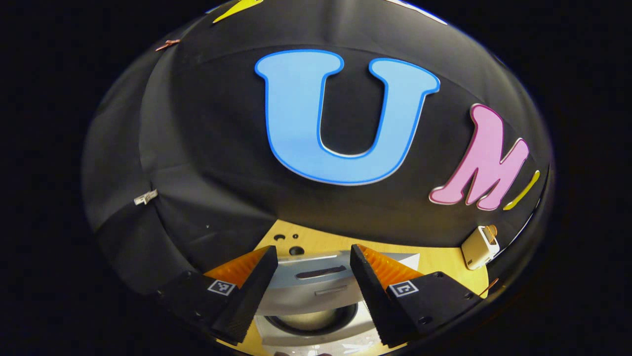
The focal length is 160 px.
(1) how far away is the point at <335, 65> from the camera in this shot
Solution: 20.0 cm.
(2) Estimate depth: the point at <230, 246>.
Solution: 61.7 cm.
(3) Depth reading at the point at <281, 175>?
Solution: 39.3 cm.
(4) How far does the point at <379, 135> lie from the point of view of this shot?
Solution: 27.1 cm.
